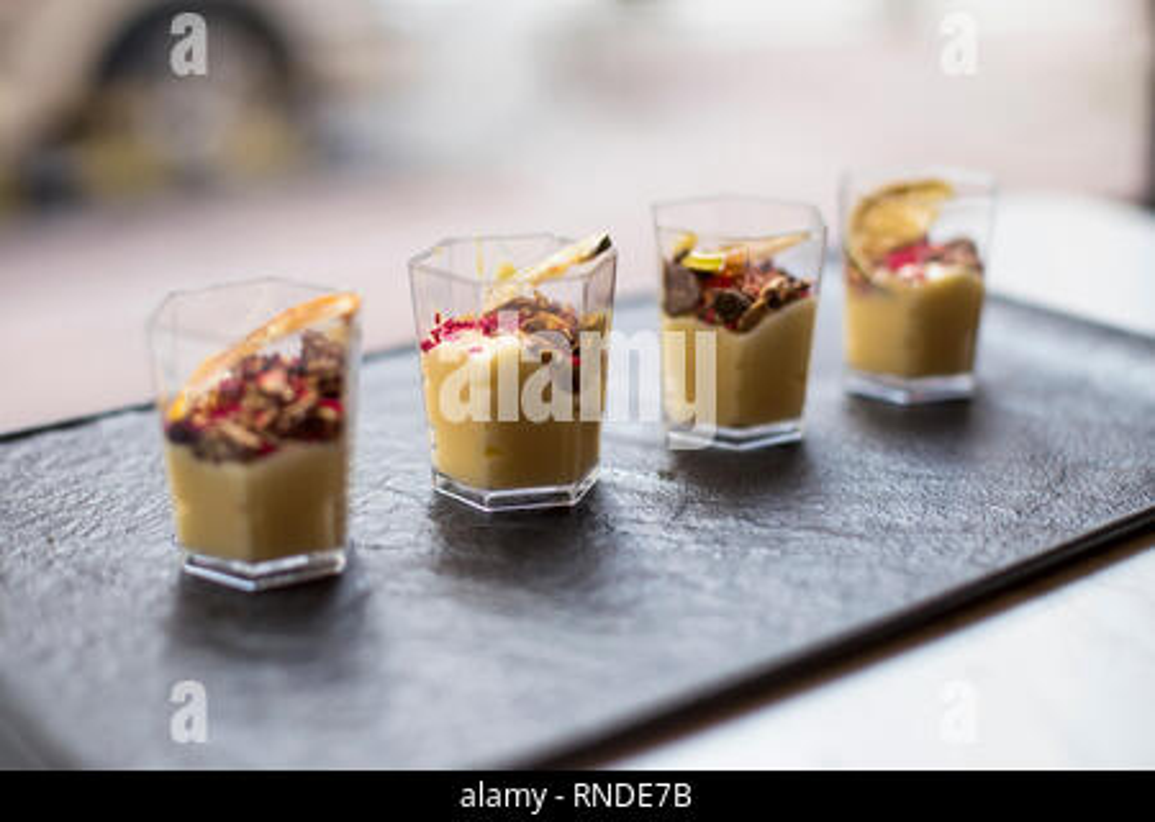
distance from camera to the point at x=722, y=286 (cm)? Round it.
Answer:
59cm
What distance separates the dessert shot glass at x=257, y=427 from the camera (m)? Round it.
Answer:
0.50m
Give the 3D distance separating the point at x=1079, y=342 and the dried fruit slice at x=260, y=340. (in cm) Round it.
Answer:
30cm
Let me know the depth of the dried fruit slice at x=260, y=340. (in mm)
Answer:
507mm
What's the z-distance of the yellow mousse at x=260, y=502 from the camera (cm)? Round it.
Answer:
50cm
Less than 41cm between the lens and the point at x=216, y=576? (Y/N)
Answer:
N
